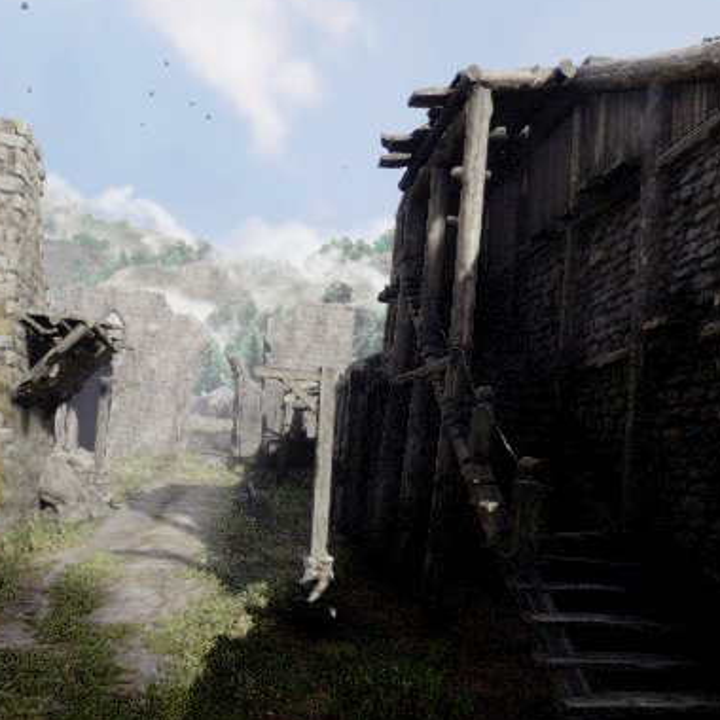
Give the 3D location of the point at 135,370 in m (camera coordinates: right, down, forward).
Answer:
(-14.75, 0.90, 39.34)

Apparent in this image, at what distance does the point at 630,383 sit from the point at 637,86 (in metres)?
5.08

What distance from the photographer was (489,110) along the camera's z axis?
12.7 metres

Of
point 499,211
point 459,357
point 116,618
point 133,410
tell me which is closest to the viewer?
point 116,618

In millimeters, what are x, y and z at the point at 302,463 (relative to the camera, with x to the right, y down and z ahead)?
(-3791, 6841, 38396)

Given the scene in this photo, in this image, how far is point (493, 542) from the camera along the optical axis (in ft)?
27.7

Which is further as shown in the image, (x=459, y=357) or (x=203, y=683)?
(x=459, y=357)

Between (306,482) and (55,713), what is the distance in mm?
23343

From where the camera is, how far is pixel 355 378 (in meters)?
21.1

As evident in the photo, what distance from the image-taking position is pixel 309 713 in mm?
7111

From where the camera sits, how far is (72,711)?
20.5ft

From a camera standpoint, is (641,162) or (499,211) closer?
(641,162)

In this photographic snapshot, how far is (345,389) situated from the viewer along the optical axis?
23.3 meters

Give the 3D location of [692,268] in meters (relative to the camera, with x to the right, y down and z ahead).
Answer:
(4.53, -1.18, 8.75)

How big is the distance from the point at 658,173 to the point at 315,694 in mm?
9086

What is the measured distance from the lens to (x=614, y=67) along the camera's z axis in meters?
11.6

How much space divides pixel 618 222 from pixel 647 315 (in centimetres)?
221

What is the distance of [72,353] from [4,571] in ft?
23.3

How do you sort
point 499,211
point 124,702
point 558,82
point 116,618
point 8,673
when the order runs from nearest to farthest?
point 124,702, point 8,673, point 116,618, point 558,82, point 499,211

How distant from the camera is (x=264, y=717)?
692 cm

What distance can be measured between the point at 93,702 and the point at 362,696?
3267mm

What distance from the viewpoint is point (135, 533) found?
17089 mm

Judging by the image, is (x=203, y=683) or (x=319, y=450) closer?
(x=203, y=683)
